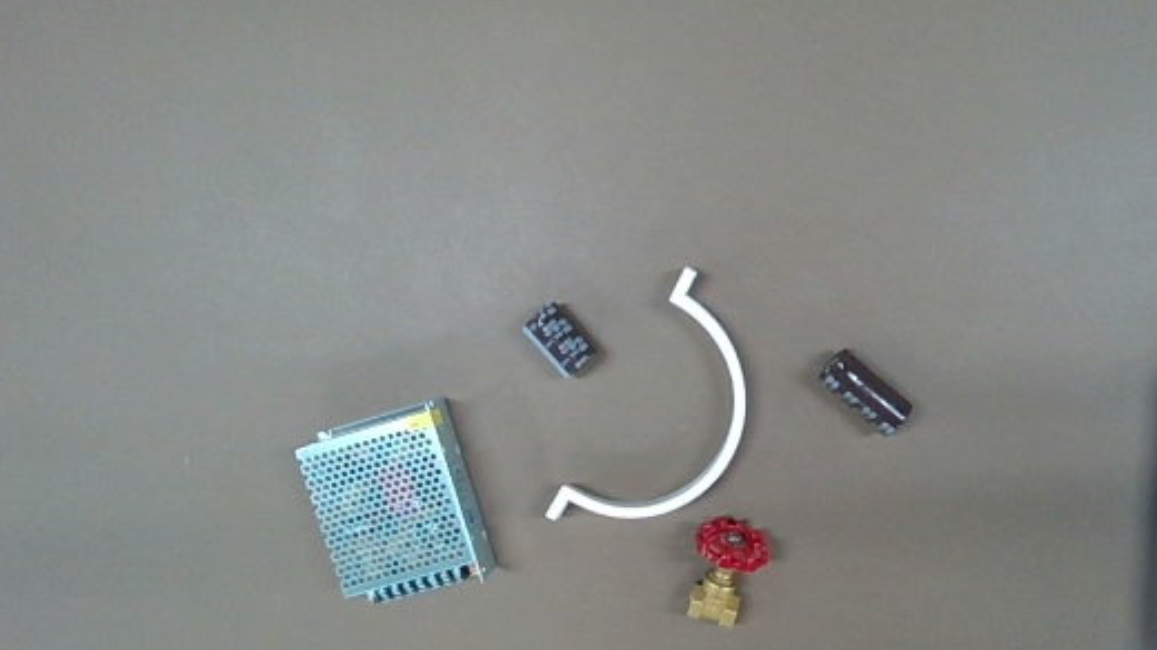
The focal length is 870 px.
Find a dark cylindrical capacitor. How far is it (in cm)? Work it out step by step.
Pixel: (864, 388)
Edges: (826, 359), (902, 424)
Apparent size = sqrt((902 - 826)^2 + (424 - 359)^2) = 100 px
Physical size: about 6.8 cm
Distance = focal length * physical size / apparent size = 870 * 6.8 / 100 = 59.2 cm
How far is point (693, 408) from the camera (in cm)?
61.4
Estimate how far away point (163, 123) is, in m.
0.605
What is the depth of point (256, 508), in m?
0.634
